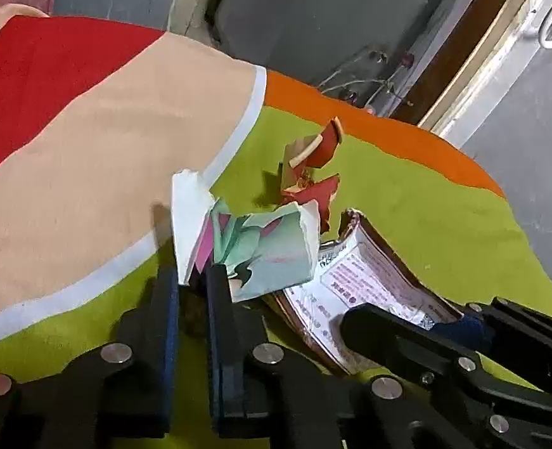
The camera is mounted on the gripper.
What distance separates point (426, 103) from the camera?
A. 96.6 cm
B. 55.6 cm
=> A
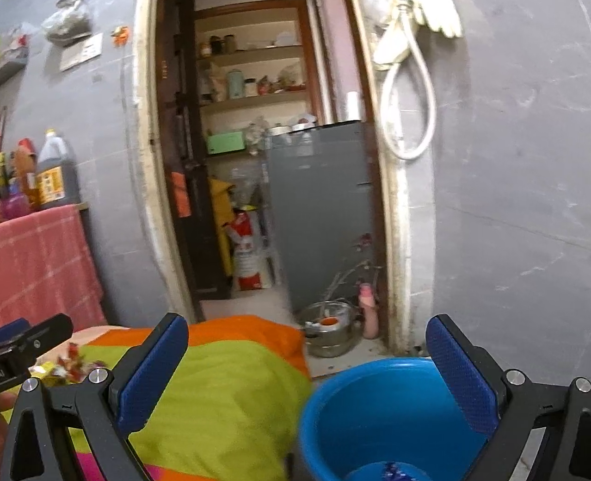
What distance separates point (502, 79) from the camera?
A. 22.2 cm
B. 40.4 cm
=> B
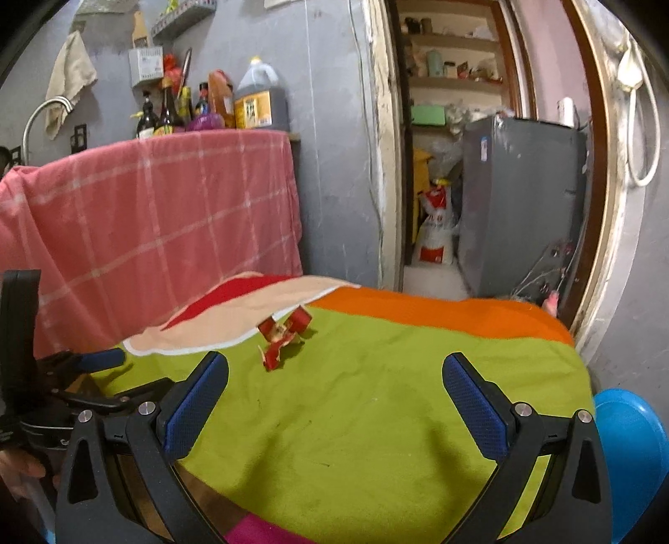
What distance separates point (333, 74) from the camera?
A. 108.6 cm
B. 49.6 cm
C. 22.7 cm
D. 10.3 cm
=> B
